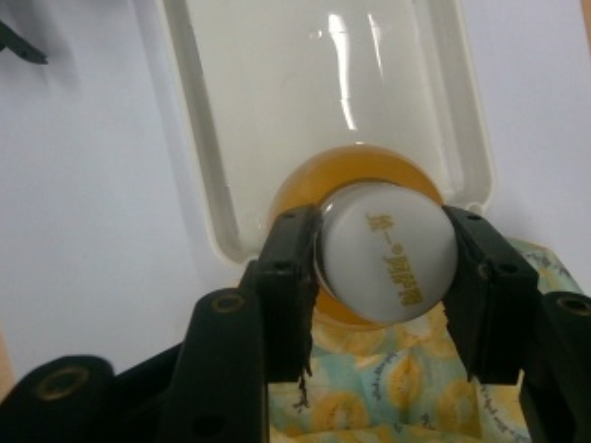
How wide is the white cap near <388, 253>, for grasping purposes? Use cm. Probably around 3.1 centimeters.
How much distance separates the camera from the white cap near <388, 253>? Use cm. 9.0 centimeters from the camera.
